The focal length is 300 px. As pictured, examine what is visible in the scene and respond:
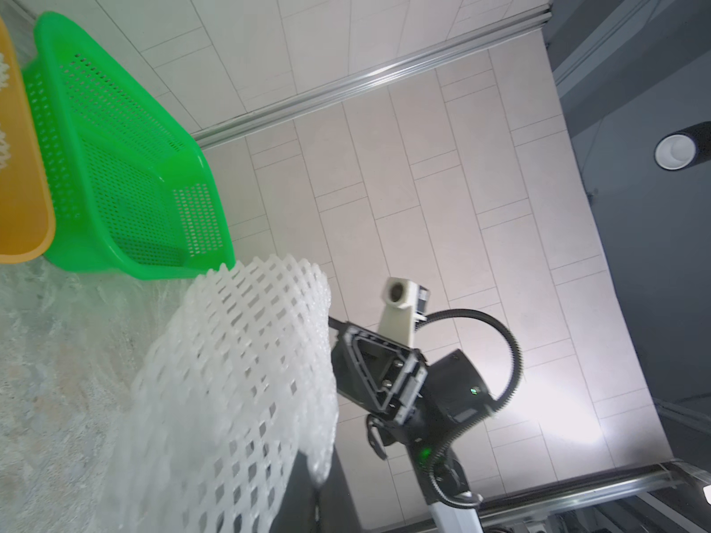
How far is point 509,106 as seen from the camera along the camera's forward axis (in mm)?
745

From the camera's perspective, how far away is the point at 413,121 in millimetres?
739

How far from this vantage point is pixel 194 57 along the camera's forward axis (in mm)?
528

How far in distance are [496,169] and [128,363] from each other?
2.607 ft

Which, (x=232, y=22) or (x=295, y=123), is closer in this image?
(x=232, y=22)

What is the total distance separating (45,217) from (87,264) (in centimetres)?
7.1

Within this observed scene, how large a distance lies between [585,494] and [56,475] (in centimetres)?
92.5

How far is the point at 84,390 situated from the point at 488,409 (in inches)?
17.41

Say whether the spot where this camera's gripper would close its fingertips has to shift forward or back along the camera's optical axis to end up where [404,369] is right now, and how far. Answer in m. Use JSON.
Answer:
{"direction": "forward", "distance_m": 0.204}

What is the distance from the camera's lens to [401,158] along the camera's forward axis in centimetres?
73.8

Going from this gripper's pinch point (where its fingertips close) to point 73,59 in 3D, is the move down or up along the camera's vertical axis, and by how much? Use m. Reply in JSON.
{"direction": "up", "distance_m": 0.265}

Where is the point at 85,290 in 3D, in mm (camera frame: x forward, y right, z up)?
(306, -314, -25)

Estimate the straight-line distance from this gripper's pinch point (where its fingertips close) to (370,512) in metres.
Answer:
0.793

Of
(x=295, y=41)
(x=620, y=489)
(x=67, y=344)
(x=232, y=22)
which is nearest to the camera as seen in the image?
(x=67, y=344)

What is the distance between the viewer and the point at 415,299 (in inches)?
14.02

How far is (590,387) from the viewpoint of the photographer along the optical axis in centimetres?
73.2

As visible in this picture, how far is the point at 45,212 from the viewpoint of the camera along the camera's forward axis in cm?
21.7

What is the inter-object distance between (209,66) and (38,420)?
23.29 inches

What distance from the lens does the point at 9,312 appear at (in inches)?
8.72

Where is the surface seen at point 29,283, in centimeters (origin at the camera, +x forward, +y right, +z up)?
(24.7, -31.3, -1.4)

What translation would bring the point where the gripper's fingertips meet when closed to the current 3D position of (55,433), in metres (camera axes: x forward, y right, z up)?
(0.140, -0.262, -0.089)

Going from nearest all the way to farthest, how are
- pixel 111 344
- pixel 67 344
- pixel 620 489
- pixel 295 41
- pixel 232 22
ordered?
pixel 67 344
pixel 111 344
pixel 232 22
pixel 295 41
pixel 620 489

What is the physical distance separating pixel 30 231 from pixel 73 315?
0.369ft

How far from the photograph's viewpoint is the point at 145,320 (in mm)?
396

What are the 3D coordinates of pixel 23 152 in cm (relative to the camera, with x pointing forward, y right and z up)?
(21.8, -27.8, 9.1)

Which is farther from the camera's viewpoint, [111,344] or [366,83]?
[366,83]
